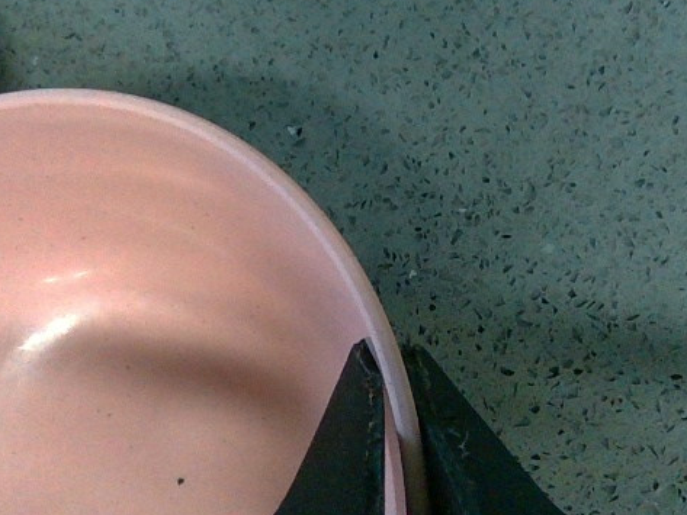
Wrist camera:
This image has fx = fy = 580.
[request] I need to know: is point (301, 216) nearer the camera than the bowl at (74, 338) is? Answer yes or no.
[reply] yes
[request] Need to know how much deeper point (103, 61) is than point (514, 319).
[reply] roughly 3.0 cm
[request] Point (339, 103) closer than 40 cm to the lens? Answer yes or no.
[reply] yes
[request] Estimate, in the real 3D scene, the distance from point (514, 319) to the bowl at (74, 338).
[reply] roughly 10.6 cm
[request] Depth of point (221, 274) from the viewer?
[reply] roughly 12.6 cm
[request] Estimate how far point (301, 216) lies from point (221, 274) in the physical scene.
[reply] roughly 4.4 cm
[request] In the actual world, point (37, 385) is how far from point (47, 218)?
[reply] roughly 4.2 cm
